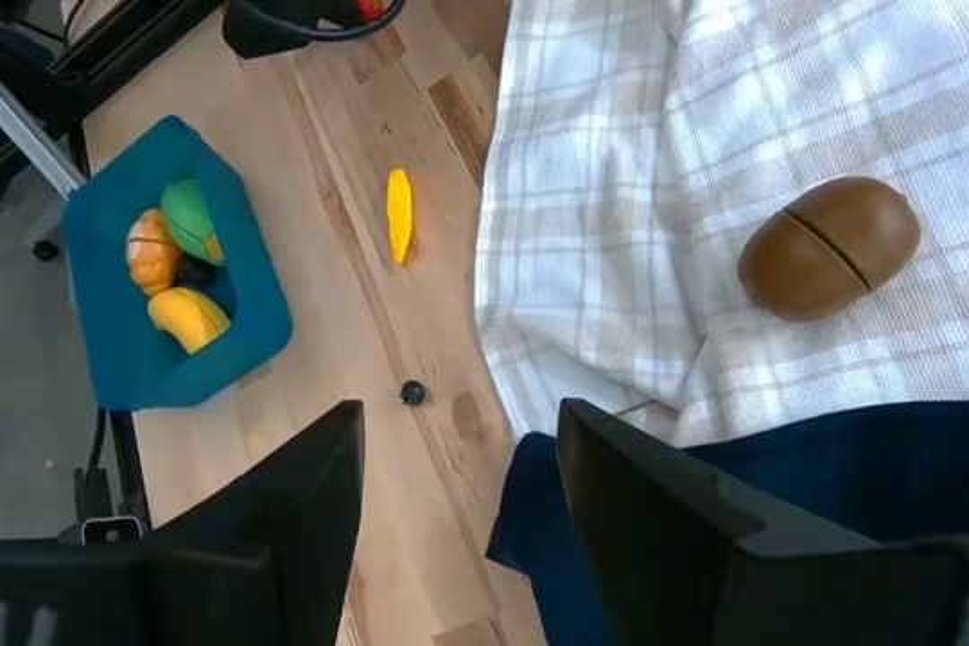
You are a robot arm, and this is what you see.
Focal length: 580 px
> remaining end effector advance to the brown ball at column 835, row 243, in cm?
That'd be 13.2 cm.
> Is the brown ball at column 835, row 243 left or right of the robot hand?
Right, no doubt.
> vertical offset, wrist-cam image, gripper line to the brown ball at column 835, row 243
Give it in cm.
Jog 0.5 cm up.
